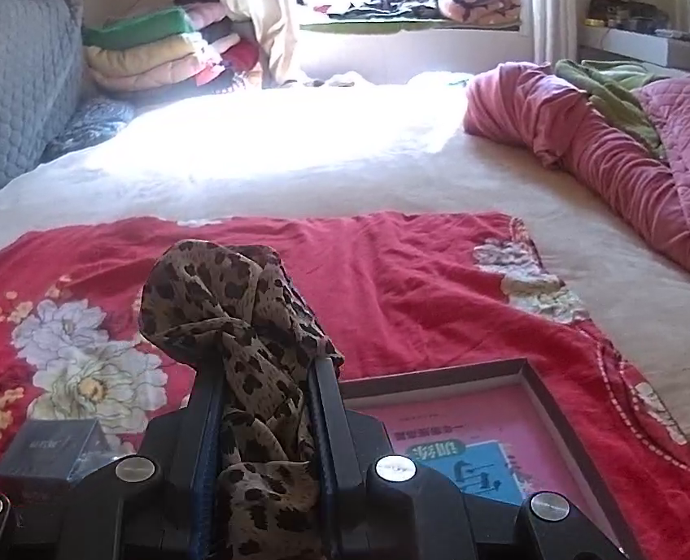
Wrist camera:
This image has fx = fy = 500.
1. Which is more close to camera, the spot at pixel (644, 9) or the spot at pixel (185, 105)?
Looks like the spot at pixel (185, 105).
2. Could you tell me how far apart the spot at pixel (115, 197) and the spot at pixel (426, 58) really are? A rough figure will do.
About 2.4 m, straight-line.
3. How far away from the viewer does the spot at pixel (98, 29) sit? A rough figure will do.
Maybe 1.7 m.
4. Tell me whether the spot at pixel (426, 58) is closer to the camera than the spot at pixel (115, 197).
no
